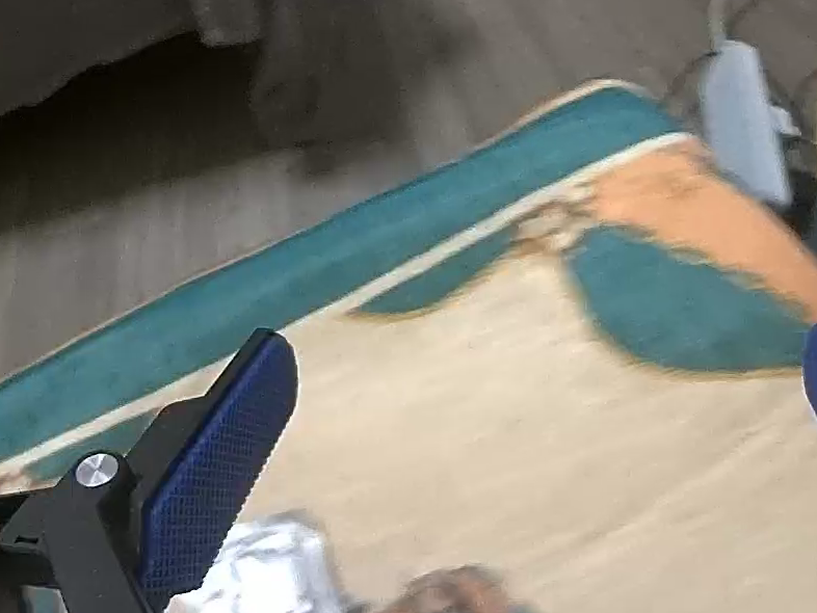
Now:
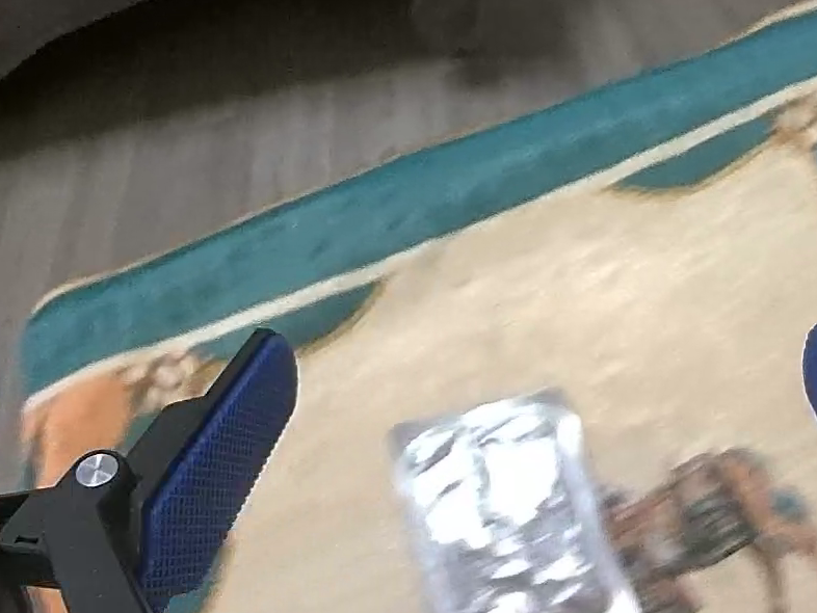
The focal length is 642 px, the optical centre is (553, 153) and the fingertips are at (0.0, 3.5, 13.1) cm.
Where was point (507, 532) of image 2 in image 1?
out of view
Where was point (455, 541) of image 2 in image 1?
out of view
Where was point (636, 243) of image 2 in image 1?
[377, 366]
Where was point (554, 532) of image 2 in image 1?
out of view
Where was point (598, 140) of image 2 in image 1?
[339, 267]
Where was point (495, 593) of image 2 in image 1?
out of view
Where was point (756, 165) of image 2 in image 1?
[498, 279]
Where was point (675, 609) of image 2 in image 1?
out of view
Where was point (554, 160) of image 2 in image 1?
[300, 289]
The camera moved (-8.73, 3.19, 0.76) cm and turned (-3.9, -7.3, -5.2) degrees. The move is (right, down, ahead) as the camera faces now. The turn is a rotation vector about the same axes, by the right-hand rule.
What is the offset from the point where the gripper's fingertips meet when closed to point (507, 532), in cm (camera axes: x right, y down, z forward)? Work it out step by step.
Match in image 1: out of view, so can't triangulate
Depth: about 19.2 cm
Right of the camera: about -1.6 cm
Down from the camera: about 13.0 cm
Offset = (right, down, depth) - fingertips = (-1.6, 13.0, 19.2) - (0.0, 3.5, 13.1) = (-1.6, 9.5, 6.1) cm
Is that point where the fingertips would close? no
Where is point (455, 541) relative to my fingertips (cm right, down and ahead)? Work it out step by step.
Match in image 1: out of view, so can't triangulate
Depth: about 19.1 cm
Right of the camera: about -3.4 cm
Down from the camera: about 13.5 cm
Offset = (right, down, depth) - fingertips = (-3.4, 13.5, 19.1) - (0.0, 3.5, 13.1) = (-3.4, 10.0, 6.0) cm
Is that point where the fingertips would close? no
